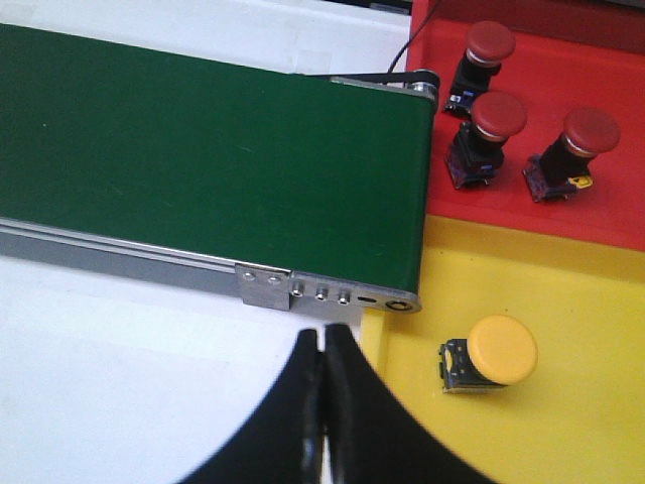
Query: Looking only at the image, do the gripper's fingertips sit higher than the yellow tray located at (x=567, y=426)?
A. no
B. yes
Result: B
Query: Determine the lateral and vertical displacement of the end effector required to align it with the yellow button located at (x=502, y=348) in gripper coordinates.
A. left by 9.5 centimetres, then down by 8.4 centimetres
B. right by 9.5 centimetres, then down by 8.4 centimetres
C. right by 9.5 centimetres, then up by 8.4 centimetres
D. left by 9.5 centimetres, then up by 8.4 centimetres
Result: B
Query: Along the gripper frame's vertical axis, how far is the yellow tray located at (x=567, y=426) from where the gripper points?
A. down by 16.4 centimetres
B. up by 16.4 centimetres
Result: A
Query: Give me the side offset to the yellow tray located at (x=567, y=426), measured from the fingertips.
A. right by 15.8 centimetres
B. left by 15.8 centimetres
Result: A
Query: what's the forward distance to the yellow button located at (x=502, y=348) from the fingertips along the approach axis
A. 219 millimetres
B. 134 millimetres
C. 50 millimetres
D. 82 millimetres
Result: B
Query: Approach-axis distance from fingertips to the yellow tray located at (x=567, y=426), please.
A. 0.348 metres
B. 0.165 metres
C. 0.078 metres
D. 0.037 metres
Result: B
